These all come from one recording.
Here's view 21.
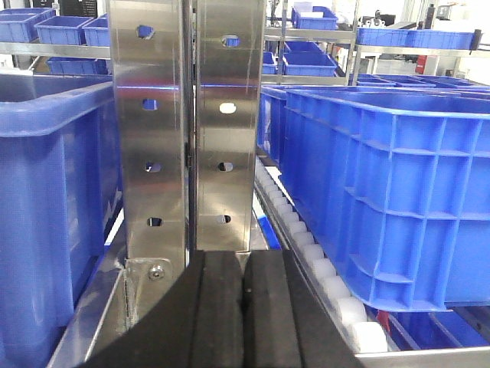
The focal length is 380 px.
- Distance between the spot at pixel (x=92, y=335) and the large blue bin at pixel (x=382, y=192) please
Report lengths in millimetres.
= 228
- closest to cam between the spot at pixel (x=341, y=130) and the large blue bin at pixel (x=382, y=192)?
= large blue bin at pixel (x=382, y=192)
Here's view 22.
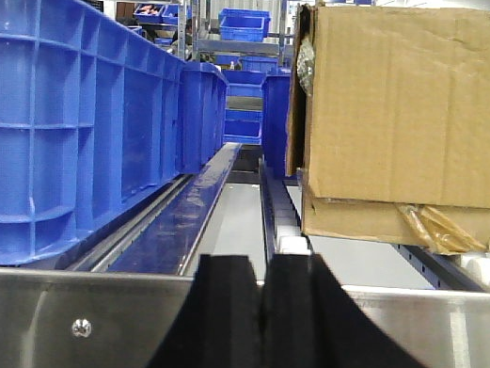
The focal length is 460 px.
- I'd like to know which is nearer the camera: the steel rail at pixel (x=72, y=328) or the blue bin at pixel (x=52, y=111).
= steel rail
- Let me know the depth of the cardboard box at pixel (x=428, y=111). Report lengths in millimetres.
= 360
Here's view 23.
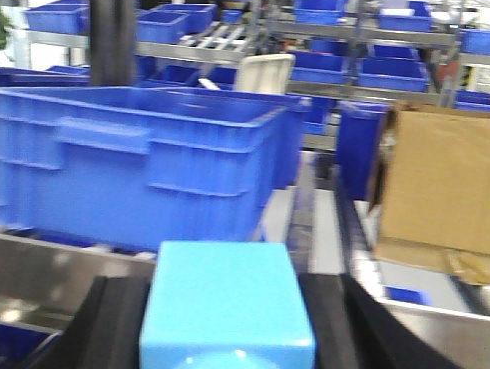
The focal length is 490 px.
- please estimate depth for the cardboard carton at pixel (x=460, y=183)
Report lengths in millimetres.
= 550
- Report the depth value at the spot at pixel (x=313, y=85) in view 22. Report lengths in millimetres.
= 373
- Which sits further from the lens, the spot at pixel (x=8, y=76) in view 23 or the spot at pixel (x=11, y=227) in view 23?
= spot at pixel (x=8, y=76) in view 23
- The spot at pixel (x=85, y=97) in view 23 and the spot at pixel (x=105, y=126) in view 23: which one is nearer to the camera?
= spot at pixel (x=105, y=126) in view 23
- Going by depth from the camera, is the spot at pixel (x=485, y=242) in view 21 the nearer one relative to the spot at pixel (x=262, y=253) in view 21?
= No
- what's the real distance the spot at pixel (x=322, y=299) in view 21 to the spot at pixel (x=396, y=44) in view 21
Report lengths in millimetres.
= 2604
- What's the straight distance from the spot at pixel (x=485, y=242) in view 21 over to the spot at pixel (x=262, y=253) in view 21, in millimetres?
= 267
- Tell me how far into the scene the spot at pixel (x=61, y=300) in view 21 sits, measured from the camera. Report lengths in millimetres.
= 259
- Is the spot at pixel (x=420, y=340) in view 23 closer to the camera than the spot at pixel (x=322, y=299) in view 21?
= Yes
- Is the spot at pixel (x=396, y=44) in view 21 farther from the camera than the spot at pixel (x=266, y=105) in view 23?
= Yes
